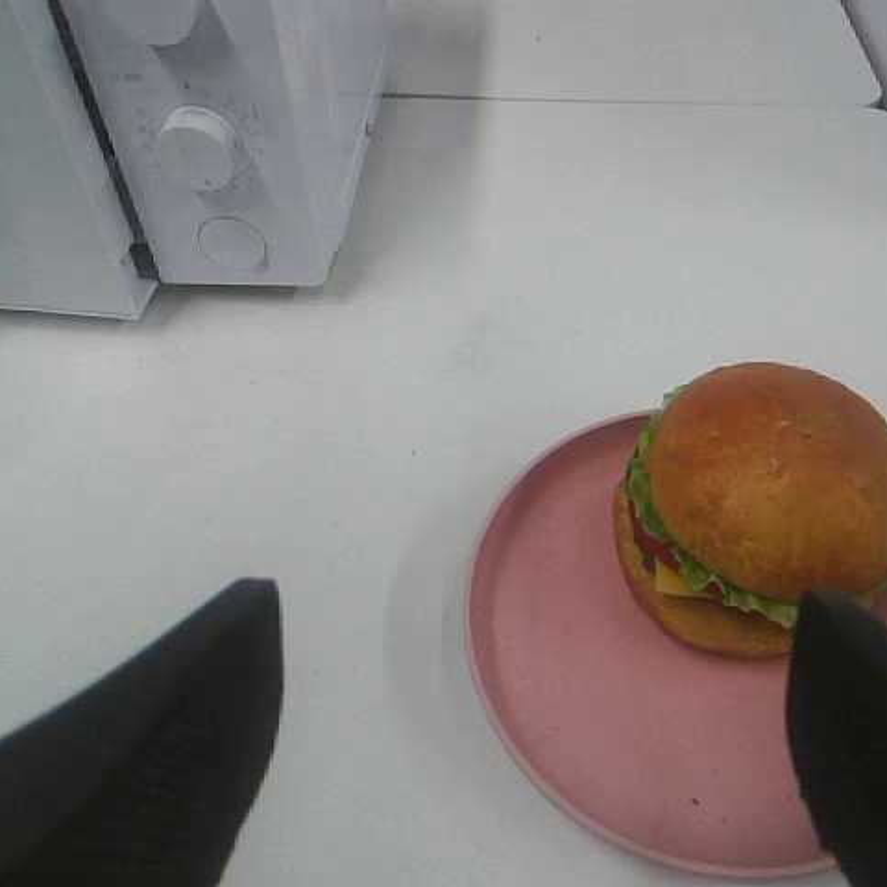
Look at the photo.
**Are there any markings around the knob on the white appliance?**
Yes, there are small, faint marks around the knob, like those on a dial.

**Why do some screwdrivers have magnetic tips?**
A magnetic tip holds steel screws in place so they don't fall off while you work.

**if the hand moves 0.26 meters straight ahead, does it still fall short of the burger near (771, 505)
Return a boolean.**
False

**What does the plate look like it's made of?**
It looks like it's made of smooth, matte plastic.

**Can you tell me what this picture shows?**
A burger sits on a pink plate on a white surface, with a white appliance that has a round knob behind it and dark gripper fingers at the lower edges.

